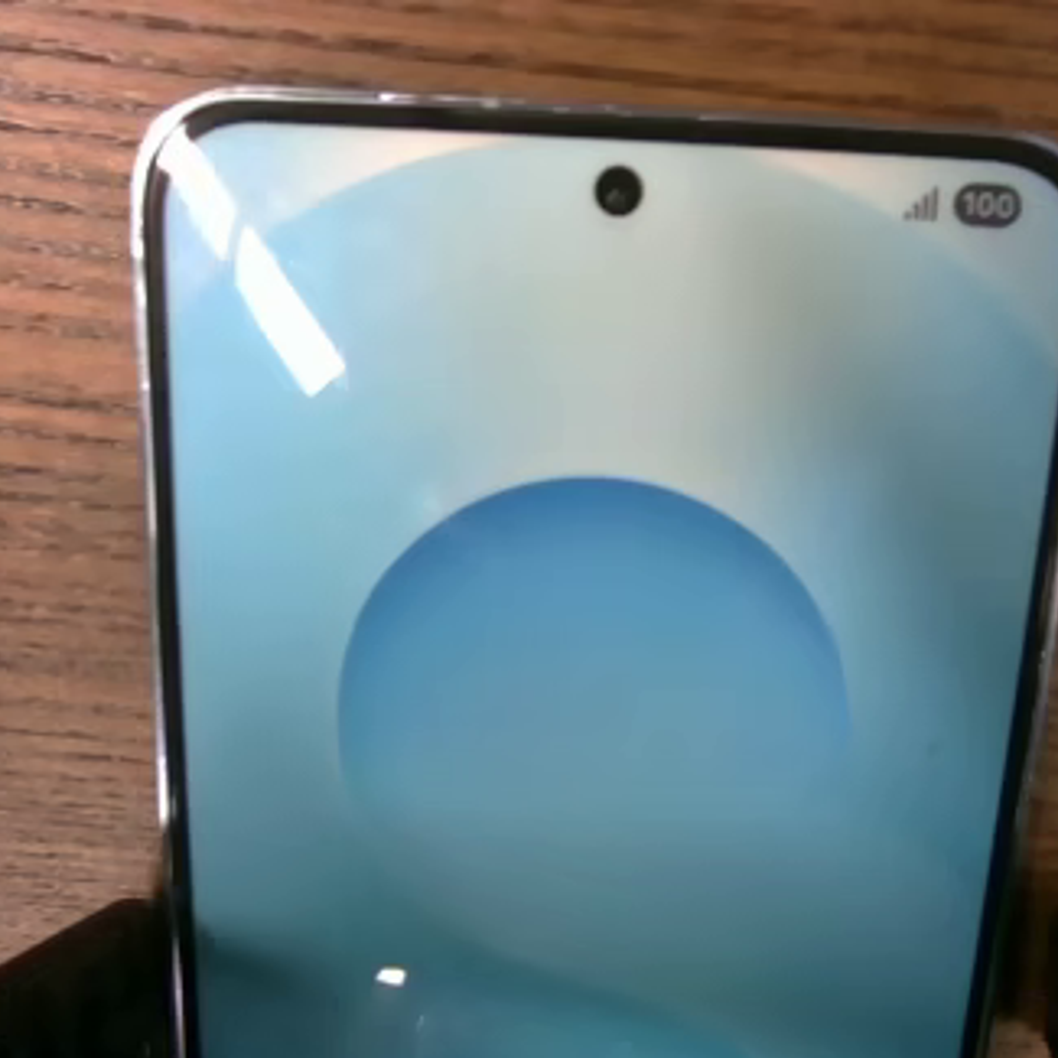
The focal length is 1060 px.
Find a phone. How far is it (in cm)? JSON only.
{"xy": [613, 375], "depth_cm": 8.2}
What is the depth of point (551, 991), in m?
0.10
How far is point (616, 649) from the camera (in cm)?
8.7
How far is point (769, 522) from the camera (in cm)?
8.5
